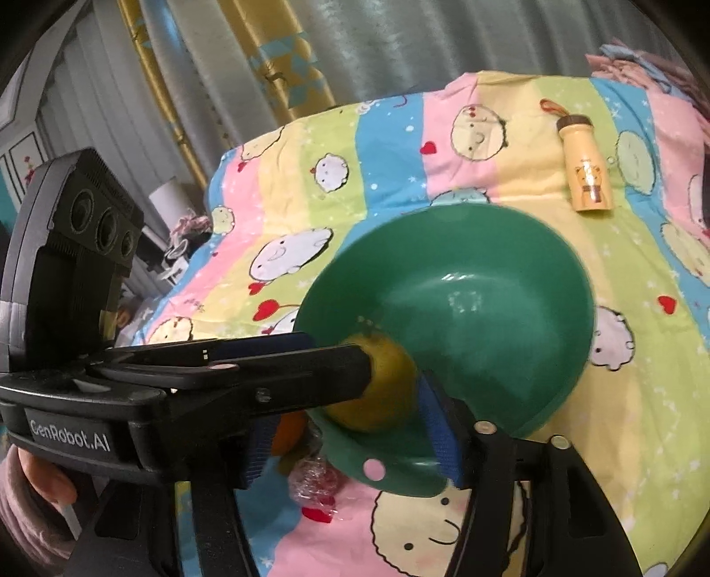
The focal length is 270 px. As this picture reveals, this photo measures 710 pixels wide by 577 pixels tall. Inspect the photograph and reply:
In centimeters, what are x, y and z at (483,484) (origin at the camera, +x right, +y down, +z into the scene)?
(3.2, 4.5, 5.2)

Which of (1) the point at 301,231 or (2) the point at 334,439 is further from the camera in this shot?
(1) the point at 301,231

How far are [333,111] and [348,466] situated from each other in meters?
0.57

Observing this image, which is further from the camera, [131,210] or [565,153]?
[565,153]

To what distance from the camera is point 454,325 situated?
0.24 metres

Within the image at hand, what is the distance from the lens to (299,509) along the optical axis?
0.16 metres

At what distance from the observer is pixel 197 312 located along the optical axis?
0.44m

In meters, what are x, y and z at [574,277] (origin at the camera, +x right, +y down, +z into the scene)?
(0.148, -0.018, 0.138)

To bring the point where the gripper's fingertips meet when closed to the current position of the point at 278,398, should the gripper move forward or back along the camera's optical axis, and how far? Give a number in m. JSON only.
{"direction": "back", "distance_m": 0.058}

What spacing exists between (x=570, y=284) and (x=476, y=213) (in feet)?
0.36

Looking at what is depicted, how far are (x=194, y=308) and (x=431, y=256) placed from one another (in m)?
0.43

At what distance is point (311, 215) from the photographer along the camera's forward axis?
1.754 ft

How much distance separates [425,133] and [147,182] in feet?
4.82

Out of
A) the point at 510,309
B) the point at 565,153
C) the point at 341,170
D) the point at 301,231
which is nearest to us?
the point at 510,309

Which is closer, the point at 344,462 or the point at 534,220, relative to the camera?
the point at 344,462

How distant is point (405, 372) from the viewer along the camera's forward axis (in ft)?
0.52

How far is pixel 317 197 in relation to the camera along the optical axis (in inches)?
20.22

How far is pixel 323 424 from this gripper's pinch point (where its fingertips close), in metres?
0.03

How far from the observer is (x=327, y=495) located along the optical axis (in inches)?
6.20

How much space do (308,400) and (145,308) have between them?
2.34 metres

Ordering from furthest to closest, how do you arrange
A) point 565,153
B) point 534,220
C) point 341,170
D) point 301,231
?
point 301,231, point 341,170, point 565,153, point 534,220

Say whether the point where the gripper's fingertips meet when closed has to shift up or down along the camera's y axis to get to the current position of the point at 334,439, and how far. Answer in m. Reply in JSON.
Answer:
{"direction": "down", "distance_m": 0.031}

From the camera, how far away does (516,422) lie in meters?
0.14

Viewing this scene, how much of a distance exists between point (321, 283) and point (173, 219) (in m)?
1.17

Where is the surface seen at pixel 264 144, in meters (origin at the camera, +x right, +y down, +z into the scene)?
(-0.206, -0.371, 0.538)

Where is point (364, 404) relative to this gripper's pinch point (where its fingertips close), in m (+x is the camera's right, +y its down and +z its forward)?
(0.005, 0.017, 0.008)

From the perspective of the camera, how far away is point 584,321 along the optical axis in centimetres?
11.9
